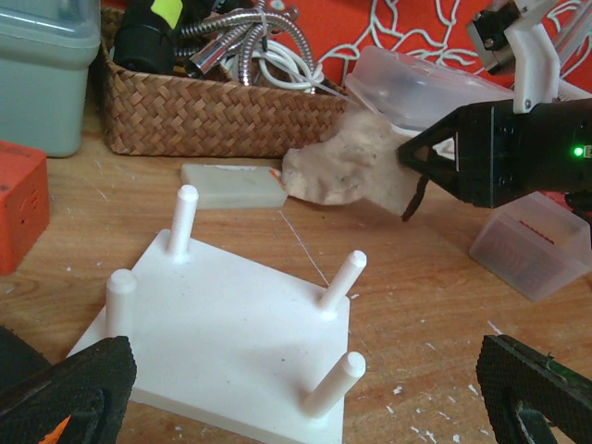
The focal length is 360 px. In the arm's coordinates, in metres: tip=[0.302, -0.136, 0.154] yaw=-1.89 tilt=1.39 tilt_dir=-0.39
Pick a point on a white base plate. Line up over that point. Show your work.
White base plate: at (233, 339)
Going straight down, the gripper lands: below the image
Error right in the image ≈ -0.006 m
Error up in the image ≈ 0.084 m
Image right, in the arm's axes = (cos(yaw), sin(yaw)) = (cos(-1.89), sin(-1.89)) = (-0.314, -0.949)
Image up, in the arm's axes = (-sin(yaw), cos(yaw)) = (0.949, -0.314)
Move = error right × image right + error up × image up = -0.006 × (-0.314, -0.949) + 0.084 × (0.949, -0.314) = (0.082, -0.021) m
Goal = tip + move = (0.302, -0.136) + (0.082, -0.021) = (0.384, -0.157) m
Length of the move = √(0.082² + (-0.021)²) = 0.085 m
Lined up to begin with (within 0.02 m)? 0.085 ≥ 0.02, so no
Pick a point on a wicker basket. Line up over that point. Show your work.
Wicker basket: at (215, 116)
Going straight down, the gripper lands: below the image
Error right in the image ≈ -0.070 m
Error up in the image ≈ 0.293 m
Image right, in the arm's axes = (cos(yaw), sin(yaw)) = (cos(-1.89), sin(-1.89)) = (-0.314, -0.949)
Image up, in the arm's axes = (-sin(yaw), cos(yaw)) = (0.949, -0.314)
Move = error right × image right + error up × image up = -0.070 × (-0.314, -0.949) + 0.293 × (0.949, -0.314) = (0.300, -0.026) m
Goal = tip + move = (0.302, -0.136) + (0.300, -0.026) = (0.602, -0.162) m
Length of the move = √(0.300² + (-0.026)²) = 0.301 m
Lined up to begin with (within 0.02 m)? 0.301 ≥ 0.02, so no
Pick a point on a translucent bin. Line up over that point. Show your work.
Translucent bin: at (533, 242)
Going straight down, the gripper lands: below the image
Error right in the image ≈ 0.287 m
Error up in the image ≈ 0.246 m
Image right, in the arm's axes = (cos(yaw), sin(yaw)) = (cos(-1.89), sin(-1.89)) = (-0.314, -0.949)
Image up, in the arm's axes = (-sin(yaw), cos(yaw)) = (0.949, -0.314)
Move = error right × image right + error up × image up = 0.287 × (-0.314, -0.949) + 0.246 × (0.949, -0.314) = (0.143, -0.350) m
Goal = tip + move = (0.302, -0.136) + (0.143, -0.350) = (0.445, -0.486) m
Length of the move = √(0.143² + (-0.350)²) = 0.378 m
Lined up to begin with (within 0.02 m)? 0.378 ≥ 0.02, so no
